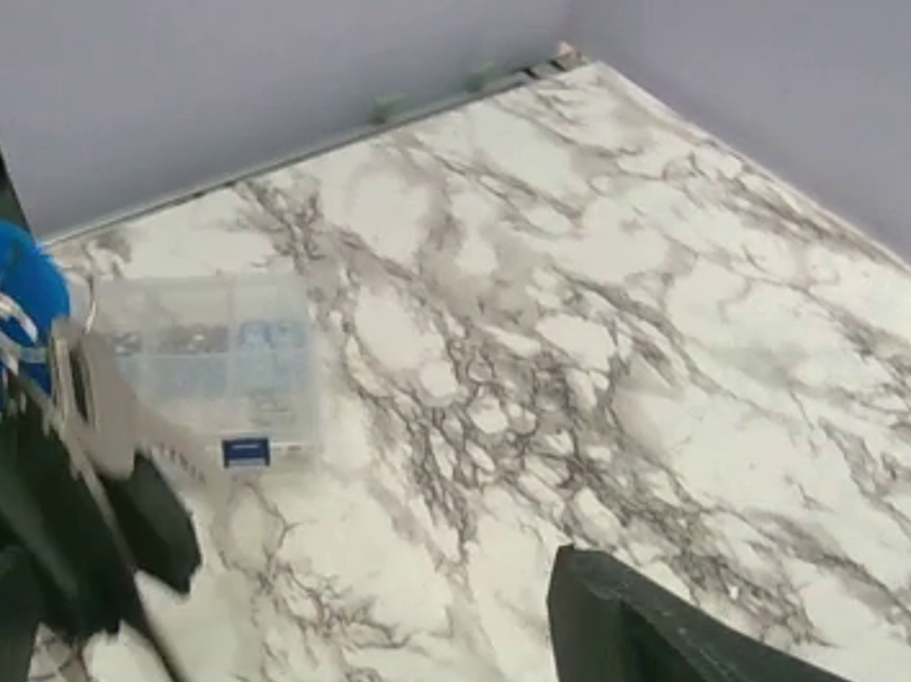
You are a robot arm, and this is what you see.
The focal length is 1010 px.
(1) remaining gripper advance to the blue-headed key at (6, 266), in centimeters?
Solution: 4.6
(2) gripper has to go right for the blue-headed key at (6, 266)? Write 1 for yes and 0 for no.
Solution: 0
